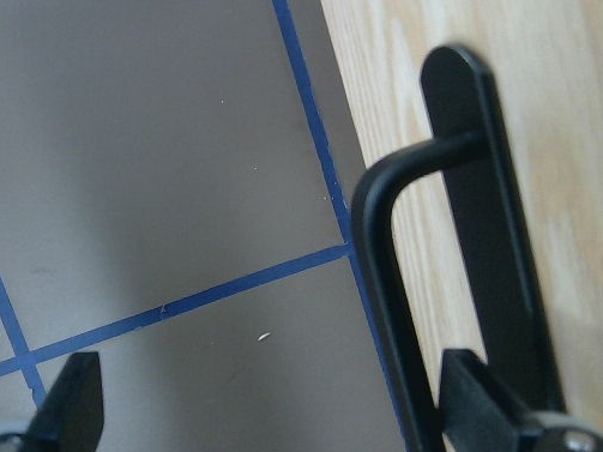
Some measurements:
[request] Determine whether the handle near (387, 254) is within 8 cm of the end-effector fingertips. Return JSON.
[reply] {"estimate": true}
